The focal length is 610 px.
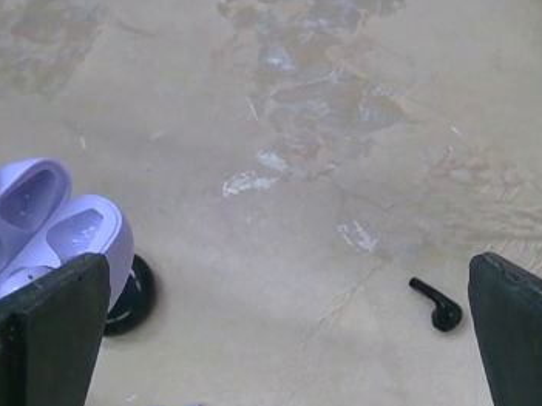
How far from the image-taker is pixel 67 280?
126 mm

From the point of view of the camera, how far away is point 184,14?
0.423m

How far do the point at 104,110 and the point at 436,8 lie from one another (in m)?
0.226

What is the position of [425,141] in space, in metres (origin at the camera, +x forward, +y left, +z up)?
(0.347, -0.089, 0.036)

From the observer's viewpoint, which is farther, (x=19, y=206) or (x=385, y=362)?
(x=385, y=362)

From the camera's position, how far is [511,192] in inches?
12.78

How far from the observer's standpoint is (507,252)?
1.028 feet

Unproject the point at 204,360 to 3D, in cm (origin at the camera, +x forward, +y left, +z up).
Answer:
(32.7, 3.5, -8.5)

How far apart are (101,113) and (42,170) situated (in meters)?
0.245

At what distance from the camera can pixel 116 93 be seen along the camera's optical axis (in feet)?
1.344

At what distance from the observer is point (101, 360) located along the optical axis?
34.0 cm

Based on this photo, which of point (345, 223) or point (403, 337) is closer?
point (403, 337)

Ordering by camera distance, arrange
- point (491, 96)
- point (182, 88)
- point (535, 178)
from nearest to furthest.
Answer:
point (535, 178), point (491, 96), point (182, 88)

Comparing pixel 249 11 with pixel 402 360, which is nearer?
pixel 402 360

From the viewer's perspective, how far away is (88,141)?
399mm

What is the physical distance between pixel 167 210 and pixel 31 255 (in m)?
0.198

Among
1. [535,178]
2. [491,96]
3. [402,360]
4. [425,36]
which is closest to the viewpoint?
[402,360]

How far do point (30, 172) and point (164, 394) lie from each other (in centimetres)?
19.4

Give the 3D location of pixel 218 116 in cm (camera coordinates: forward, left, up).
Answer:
(38.5, 3.3, 5.4)

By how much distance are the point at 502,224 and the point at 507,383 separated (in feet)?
0.697

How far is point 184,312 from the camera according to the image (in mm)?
340

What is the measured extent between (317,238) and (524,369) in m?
0.228

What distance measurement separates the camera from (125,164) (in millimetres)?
386
